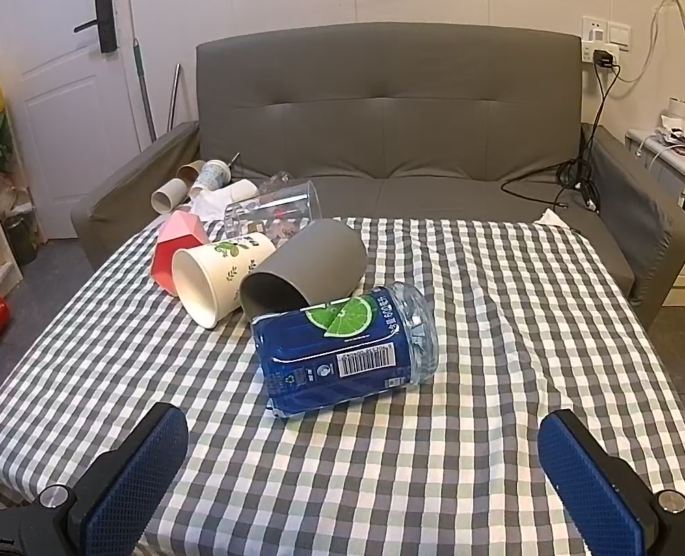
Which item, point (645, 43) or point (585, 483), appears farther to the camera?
point (645, 43)

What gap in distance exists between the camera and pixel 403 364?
253mm

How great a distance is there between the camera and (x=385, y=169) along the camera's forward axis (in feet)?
3.884

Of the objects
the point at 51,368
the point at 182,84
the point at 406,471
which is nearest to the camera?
the point at 406,471

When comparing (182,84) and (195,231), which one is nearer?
(195,231)

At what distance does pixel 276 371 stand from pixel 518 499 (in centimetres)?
16.2

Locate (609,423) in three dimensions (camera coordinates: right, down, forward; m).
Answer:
(0.182, 0.100, 0.235)

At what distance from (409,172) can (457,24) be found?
467 millimetres

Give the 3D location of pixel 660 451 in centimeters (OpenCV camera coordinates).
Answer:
(21.1, 11.6, 20.6)

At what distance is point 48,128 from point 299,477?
195.2cm

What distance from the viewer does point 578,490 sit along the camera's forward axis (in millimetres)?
76

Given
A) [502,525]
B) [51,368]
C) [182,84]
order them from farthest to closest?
[182,84] > [51,368] > [502,525]

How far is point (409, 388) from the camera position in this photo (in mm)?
287

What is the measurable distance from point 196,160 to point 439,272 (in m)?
1.113

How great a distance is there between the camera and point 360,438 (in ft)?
0.838

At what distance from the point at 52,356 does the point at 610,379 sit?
19.29 inches

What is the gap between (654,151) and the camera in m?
0.945

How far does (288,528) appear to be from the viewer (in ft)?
0.670

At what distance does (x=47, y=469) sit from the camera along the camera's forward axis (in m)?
0.230

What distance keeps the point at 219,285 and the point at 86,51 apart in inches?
61.65

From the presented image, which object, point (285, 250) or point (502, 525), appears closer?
point (502, 525)

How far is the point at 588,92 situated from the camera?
1027 mm

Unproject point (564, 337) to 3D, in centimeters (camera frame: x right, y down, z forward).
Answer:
(18.2, 4.9, 31.1)
